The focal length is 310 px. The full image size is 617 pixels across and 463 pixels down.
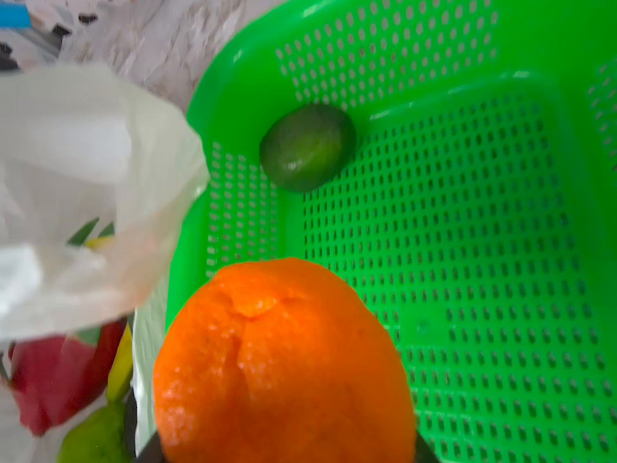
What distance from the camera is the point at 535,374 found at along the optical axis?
7.13 inches

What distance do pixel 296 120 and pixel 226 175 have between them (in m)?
0.064

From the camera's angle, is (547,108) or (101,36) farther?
(101,36)

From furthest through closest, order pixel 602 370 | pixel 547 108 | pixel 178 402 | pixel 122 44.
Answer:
pixel 122 44 → pixel 547 108 → pixel 602 370 → pixel 178 402

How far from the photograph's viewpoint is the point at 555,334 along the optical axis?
181mm

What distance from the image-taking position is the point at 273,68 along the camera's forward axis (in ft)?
0.712

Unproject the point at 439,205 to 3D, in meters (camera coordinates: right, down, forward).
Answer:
(0.089, -0.017, 0.220)

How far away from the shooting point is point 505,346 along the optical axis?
189 millimetres

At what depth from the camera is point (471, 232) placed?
209 millimetres

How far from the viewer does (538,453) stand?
17.4 cm

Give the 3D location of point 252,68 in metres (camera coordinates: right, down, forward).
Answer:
(-0.040, -0.107, 0.214)

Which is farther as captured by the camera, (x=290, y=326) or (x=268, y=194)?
(x=268, y=194)

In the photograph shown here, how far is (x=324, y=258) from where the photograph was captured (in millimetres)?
247

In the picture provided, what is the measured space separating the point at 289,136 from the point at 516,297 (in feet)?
0.565

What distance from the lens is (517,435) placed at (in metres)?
0.179

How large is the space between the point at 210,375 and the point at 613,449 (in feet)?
0.682

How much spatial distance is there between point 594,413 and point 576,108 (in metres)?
0.157

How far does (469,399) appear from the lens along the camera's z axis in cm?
19.1

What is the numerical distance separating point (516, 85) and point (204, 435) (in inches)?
10.09

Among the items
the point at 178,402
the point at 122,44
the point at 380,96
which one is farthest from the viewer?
the point at 122,44

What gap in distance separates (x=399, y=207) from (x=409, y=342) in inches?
3.42

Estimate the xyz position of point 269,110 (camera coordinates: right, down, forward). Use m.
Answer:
(-0.031, -0.086, 0.233)
